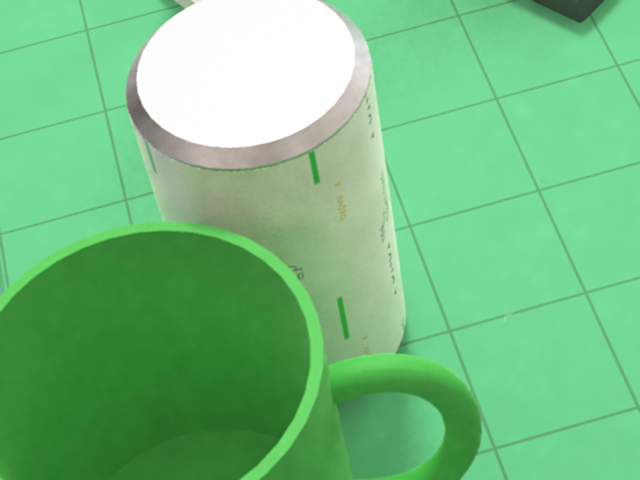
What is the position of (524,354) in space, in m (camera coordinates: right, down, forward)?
(0.064, 0.036, 0.492)

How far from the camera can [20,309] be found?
40.4 cm

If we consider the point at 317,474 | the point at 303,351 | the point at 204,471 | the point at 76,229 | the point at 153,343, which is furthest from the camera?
the point at 76,229

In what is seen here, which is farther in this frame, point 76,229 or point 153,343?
point 76,229

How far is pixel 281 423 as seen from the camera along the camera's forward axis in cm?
46.9

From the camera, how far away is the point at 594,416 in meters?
0.475

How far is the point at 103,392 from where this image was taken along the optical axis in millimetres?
451

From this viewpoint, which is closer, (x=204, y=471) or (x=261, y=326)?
(x=261, y=326)

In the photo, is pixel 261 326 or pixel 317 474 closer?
pixel 317 474

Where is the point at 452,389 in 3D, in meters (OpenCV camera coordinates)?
(0.033, 0.038, 0.395)

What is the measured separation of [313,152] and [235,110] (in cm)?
2.3

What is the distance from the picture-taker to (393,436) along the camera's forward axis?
18.86 inches

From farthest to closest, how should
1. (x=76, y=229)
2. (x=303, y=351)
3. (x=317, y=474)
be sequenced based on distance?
(x=76, y=229)
(x=303, y=351)
(x=317, y=474)

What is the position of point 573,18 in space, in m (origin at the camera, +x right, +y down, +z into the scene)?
(0.093, -0.081, 0.576)

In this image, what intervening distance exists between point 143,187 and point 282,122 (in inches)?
6.52

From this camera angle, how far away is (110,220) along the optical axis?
54.7 centimetres

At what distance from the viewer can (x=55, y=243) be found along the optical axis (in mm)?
544

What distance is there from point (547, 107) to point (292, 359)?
17.4 cm

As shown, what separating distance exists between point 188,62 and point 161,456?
131mm

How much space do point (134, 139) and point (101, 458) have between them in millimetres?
144

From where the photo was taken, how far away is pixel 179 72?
1.359 ft

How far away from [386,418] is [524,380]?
4.4cm

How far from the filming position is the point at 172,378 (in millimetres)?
460
